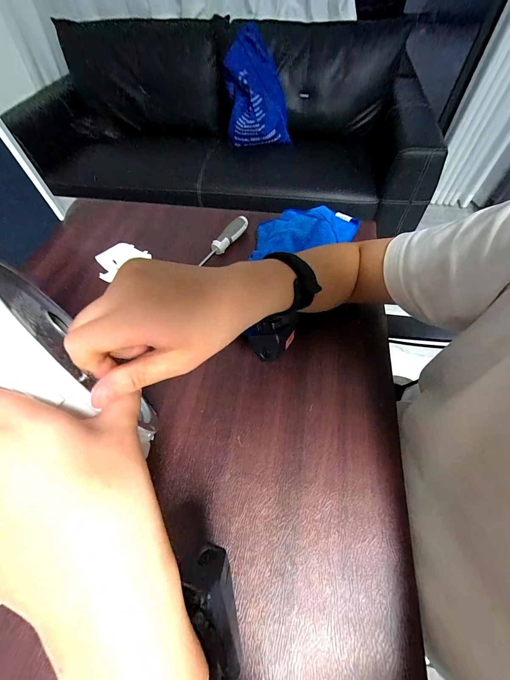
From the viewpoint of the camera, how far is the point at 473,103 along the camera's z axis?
1.450 m

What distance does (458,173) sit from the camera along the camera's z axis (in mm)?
1665

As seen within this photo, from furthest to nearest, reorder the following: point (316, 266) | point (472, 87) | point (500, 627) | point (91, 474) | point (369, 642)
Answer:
1. point (472, 87)
2. point (316, 266)
3. point (369, 642)
4. point (500, 627)
5. point (91, 474)

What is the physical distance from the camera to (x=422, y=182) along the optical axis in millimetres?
1084

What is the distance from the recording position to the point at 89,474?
0.394 ft

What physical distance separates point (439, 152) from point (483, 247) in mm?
1119

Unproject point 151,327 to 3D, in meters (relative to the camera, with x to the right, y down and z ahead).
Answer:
(-0.055, -0.007, 0.146)

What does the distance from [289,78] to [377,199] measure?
2.214 feet

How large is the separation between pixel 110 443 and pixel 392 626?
274mm

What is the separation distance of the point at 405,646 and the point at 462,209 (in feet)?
7.444

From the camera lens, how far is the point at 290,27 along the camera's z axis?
3.687ft

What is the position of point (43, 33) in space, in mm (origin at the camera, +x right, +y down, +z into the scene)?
(-1097, -1594, 1418)

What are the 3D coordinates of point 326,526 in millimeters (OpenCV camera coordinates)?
(68, 178, 261)

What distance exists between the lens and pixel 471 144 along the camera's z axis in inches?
61.55

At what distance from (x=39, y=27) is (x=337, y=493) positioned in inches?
94.34

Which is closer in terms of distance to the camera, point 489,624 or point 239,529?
point 489,624

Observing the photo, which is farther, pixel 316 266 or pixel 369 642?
pixel 316 266

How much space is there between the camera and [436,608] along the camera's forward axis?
0.234 metres

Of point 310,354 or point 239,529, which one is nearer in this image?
point 239,529

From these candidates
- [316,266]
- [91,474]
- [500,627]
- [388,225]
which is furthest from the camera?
[388,225]

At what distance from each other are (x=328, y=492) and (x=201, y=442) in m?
0.142

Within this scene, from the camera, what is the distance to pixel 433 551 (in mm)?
244

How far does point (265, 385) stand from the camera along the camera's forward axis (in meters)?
0.331
